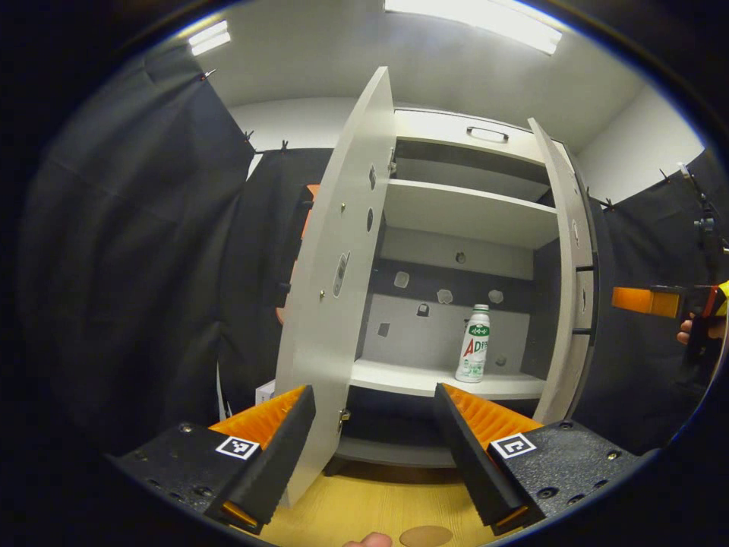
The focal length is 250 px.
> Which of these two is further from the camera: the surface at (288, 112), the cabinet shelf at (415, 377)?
Farther: the surface at (288, 112)
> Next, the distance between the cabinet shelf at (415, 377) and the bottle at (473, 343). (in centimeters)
It comes to 15.0 cm.
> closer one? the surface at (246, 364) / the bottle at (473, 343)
The bottle at (473, 343) is closest.
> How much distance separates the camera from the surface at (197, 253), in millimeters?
I'd estimate 716 mm.
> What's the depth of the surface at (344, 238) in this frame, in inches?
Its depth is about 9.8 in.
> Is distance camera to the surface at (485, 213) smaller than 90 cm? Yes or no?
Yes
